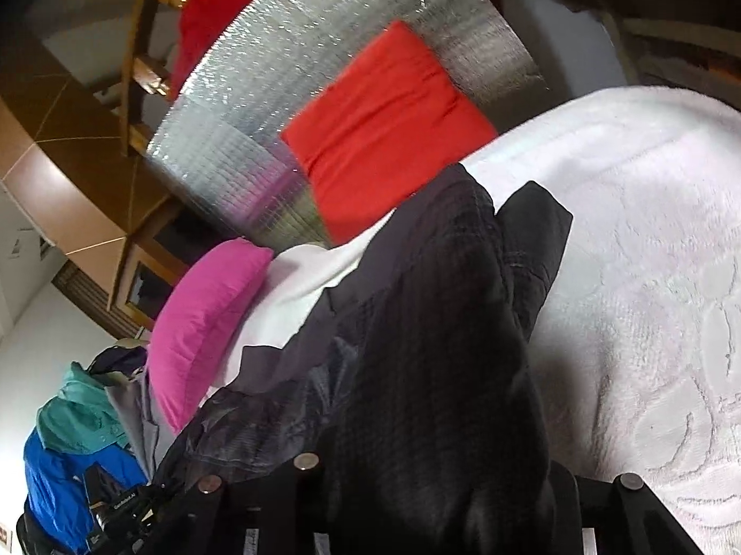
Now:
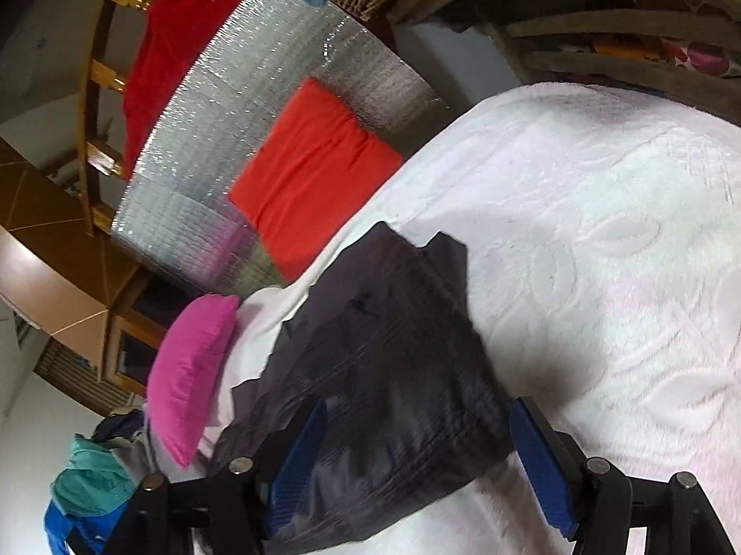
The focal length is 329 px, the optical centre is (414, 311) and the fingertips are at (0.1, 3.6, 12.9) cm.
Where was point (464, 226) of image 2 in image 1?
[602, 240]
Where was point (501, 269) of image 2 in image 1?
[662, 320]
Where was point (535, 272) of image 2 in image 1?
[707, 341]
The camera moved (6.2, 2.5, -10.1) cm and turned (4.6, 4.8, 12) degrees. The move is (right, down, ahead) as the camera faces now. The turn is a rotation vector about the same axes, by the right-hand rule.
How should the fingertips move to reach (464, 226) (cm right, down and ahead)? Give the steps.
Same point in image 1: (602, 240)
Lens distortion: too large to triangulate
Depth ≈ 33.8 cm
Right of the camera ≈ 5.3 cm
Down from the camera ≈ -9.1 cm
From the fingertips = (right, down, depth) − fingertips = (5.3, -9.1, 33.8) − (0.1, 3.6, 12.9) = (5.2, -12.7, 20.9) cm
Between the fingers? no
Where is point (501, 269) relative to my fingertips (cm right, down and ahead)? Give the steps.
Same point in image 1: (662, 320)
Lens distortion: too large to triangulate
Depth ≈ 27.2 cm
Right of the camera ≈ 7.4 cm
Down from the camera ≈ -3.6 cm
From the fingertips = (right, down, depth) − fingertips = (7.4, -3.6, 27.2) − (0.1, 3.6, 12.9) = (7.3, -7.2, 14.3) cm
Between the fingers? no
